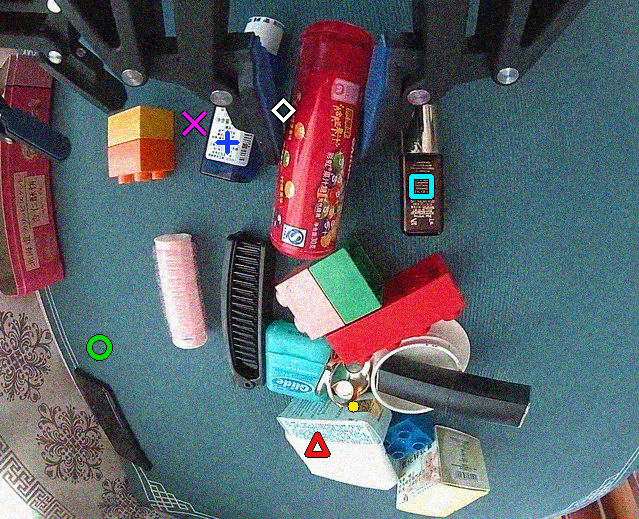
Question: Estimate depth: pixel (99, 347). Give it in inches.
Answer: ~9.4 inches

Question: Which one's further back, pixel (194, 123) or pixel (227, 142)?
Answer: pixel (194, 123)

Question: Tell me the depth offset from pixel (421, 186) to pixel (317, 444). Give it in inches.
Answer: ~2.1 inches

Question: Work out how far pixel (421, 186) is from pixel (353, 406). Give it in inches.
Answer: ~4.8 inches

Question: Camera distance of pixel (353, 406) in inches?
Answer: ~6.1 inches

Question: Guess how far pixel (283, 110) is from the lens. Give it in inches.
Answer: ~5.5 inches

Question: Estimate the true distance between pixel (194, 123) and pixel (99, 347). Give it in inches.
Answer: ~9.7 inches

